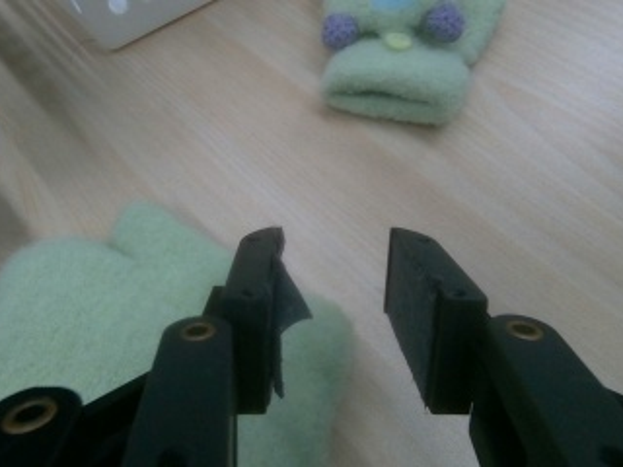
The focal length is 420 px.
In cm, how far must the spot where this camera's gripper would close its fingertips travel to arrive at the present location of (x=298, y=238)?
4.2

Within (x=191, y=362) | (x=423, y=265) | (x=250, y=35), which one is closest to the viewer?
(x=191, y=362)

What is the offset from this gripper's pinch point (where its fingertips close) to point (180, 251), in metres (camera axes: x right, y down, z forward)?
(-0.046, -0.001, 0.019)

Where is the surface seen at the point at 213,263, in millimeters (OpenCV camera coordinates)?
(-29, 9, 126)

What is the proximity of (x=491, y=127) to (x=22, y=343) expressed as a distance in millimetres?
183

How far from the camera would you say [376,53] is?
174mm

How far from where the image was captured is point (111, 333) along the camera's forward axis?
0.376ft

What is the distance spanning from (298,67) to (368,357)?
0.136 metres

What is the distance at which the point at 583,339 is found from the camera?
135 millimetres

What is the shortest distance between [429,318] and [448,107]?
11.6 cm

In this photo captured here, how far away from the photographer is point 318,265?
14.8 centimetres

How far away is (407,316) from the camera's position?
0.088 metres

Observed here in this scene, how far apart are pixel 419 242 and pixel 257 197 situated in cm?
8.4

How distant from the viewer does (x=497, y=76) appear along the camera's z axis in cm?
19.3

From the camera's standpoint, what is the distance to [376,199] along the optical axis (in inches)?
6.35

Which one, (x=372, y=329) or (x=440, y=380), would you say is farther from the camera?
(x=372, y=329)

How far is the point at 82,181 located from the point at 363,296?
120 mm

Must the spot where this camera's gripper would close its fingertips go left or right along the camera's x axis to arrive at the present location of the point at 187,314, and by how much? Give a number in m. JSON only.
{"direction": "left", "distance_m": 0.035}

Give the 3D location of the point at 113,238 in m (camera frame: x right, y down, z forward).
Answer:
(-0.066, 0.002, 0.138)

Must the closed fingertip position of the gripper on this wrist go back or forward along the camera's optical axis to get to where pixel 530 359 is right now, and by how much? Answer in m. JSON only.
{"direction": "back", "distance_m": 0.050}

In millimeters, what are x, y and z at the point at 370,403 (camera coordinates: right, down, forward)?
(17, 50, 126)

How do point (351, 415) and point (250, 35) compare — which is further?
point (250, 35)

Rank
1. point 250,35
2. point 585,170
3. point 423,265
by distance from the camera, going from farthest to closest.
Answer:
point 250,35
point 585,170
point 423,265

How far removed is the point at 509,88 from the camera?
0.622 ft

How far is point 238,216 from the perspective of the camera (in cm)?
15.8

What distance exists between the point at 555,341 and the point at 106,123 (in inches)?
7.25
